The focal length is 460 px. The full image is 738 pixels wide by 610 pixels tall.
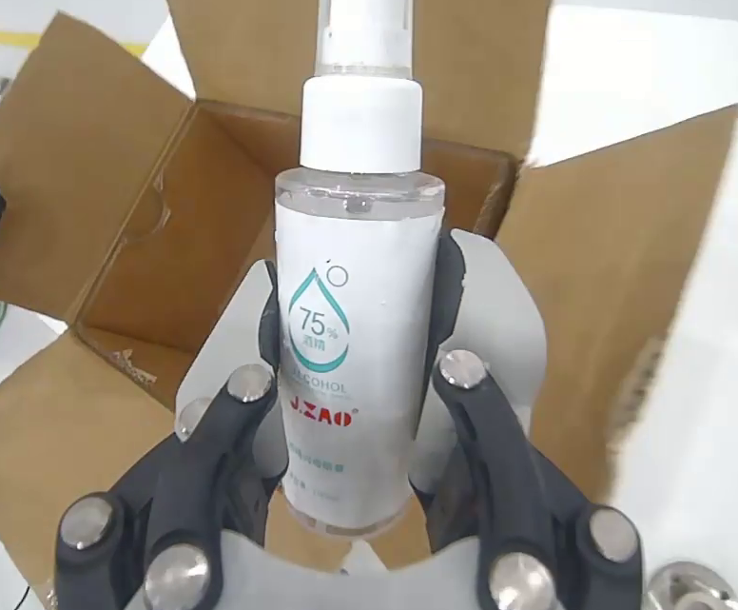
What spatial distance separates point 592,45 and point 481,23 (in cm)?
28.8

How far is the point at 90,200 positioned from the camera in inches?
14.08

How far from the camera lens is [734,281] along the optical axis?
1.121 feet

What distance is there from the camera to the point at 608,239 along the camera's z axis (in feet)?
0.62

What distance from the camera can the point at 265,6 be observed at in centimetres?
28.5

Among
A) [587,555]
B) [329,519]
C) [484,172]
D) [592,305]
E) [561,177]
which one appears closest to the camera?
[587,555]

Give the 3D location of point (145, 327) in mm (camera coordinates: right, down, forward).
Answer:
(-211, 22, 426)

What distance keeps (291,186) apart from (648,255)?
14.0cm

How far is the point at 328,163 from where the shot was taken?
90 mm

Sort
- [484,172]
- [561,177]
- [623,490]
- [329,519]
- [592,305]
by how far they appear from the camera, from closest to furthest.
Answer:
[329,519] < [592,305] < [561,177] < [484,172] < [623,490]

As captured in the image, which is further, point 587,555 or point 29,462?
point 29,462

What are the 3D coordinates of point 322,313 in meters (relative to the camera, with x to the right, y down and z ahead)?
(-0.010, 0.002, 0.095)

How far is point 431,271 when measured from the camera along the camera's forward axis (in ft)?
0.32

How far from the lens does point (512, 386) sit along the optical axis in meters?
0.08

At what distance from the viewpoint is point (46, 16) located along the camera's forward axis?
7.378ft

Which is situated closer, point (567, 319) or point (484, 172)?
point (567, 319)

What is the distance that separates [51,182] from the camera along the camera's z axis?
0.33 m

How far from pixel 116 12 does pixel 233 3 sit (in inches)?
91.66

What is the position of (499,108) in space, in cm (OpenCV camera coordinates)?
(7.3, -11.1, 25.0)

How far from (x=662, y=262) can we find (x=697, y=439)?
0.794ft

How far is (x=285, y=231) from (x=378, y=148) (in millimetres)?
26

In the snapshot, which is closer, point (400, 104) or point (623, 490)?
point (400, 104)

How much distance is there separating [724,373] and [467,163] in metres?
0.25
